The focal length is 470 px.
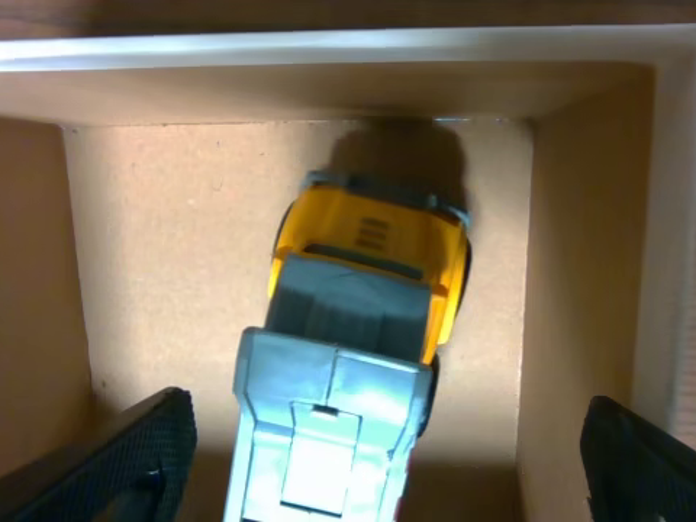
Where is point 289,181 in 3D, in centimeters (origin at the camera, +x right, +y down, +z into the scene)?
(-2.2, -3.0, 18.2)

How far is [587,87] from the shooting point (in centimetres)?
10.2

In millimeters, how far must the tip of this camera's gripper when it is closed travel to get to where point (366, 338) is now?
25

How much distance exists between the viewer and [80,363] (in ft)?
0.68

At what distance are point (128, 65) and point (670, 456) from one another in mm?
115

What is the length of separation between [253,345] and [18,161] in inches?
5.02

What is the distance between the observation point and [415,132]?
16.9cm

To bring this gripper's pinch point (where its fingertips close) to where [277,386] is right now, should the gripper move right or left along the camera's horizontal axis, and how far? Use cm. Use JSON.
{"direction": "left", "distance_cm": 2.3}

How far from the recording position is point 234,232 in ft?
0.62

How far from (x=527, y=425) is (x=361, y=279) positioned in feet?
0.34

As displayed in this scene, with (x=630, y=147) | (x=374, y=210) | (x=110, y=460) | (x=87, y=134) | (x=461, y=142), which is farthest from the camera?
(x=87, y=134)

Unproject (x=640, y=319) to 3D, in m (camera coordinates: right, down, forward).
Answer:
(0.058, 0.012, 0.089)

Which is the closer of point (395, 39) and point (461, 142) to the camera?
point (395, 39)

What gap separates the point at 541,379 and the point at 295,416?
0.09 meters

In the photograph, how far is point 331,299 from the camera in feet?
0.38

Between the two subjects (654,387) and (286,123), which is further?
(286,123)

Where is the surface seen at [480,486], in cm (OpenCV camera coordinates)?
(5.5, 9.3, 18.9)

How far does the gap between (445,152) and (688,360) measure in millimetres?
123

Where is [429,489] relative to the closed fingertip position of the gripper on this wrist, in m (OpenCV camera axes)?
(0.027, 0.060, 0.098)

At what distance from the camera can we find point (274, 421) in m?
0.12

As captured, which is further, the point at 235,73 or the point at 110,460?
the point at 235,73

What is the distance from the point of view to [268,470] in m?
0.12

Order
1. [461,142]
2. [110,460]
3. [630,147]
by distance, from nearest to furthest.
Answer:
[110,460] → [630,147] → [461,142]

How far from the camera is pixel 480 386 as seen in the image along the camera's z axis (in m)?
0.18

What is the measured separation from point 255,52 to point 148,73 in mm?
27

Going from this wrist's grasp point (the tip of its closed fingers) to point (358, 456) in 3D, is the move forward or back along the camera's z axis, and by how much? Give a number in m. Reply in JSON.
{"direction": "forward", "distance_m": 0.019}

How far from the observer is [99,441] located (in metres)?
0.07
